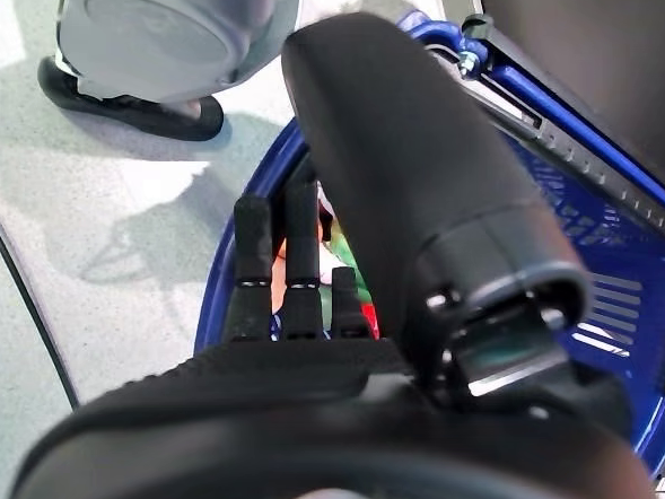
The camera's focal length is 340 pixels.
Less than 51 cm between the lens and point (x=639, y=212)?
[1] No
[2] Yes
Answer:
2
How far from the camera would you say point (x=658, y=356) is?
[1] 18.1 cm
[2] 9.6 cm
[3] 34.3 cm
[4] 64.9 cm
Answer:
3
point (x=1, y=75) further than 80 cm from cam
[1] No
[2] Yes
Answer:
1
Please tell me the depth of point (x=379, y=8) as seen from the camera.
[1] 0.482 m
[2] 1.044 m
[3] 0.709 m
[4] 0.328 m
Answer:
1
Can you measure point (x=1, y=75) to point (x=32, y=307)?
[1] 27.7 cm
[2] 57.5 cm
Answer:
1
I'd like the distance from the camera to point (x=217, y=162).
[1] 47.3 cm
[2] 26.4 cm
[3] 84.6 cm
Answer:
1
